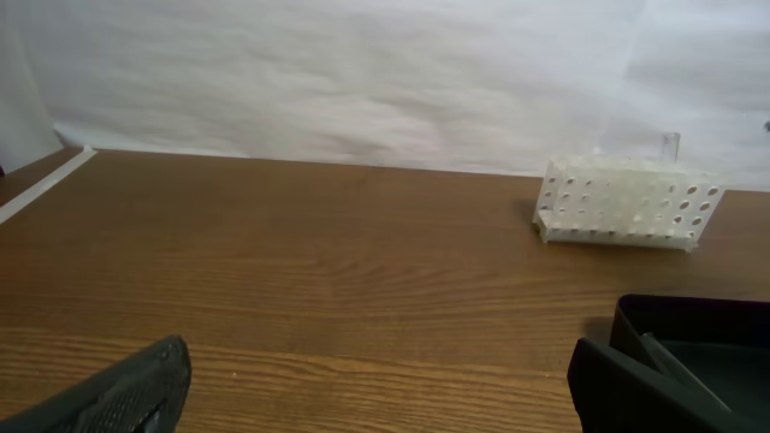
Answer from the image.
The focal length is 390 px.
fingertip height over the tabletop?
6.9 in.

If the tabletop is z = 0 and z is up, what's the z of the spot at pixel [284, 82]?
4.9 in.

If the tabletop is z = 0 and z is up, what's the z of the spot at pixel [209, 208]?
0.0 in.

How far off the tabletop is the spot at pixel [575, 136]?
2.8 in.

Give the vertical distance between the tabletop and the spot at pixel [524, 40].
7.9 in.

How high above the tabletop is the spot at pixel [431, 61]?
6.5 in.

